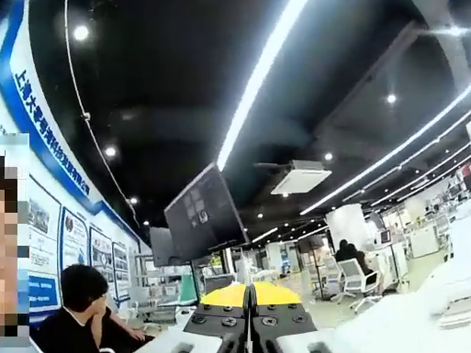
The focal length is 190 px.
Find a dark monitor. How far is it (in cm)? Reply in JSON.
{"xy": [204, 222], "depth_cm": 86.4}
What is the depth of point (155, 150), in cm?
260.6
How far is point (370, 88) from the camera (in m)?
2.02
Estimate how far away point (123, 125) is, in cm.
201.2
